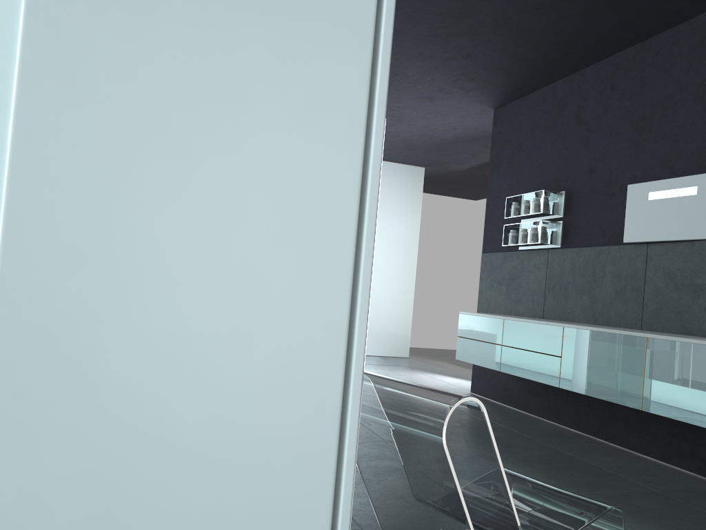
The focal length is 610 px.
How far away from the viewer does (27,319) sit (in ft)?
2.01

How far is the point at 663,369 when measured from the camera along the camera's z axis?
4.29 m

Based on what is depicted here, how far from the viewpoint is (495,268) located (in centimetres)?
779

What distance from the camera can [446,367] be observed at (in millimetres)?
11107

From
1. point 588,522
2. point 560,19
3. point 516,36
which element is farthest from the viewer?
point 516,36

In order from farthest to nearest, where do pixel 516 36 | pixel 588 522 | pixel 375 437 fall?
pixel 516 36, pixel 588 522, pixel 375 437

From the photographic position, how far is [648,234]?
5352 millimetres

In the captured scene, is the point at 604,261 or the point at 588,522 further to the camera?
the point at 604,261

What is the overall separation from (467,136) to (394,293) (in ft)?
11.7

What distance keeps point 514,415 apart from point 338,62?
6.51 meters

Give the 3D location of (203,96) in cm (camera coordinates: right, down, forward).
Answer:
(-16, -20, 67)

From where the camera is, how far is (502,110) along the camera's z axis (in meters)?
8.01

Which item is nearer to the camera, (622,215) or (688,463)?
(688,463)

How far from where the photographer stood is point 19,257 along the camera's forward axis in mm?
609

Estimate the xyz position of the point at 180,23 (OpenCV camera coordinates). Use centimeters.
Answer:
(-19, -27, 66)

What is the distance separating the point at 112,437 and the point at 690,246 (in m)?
5.35

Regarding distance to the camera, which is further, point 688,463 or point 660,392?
point 688,463

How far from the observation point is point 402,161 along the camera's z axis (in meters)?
11.8

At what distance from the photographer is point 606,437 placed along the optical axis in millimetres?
5750

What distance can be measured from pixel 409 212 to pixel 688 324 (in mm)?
7391

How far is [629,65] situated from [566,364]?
2986 mm

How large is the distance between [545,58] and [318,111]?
635cm

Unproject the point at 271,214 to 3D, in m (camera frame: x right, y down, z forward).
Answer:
(-0.09, -0.07, 0.69)
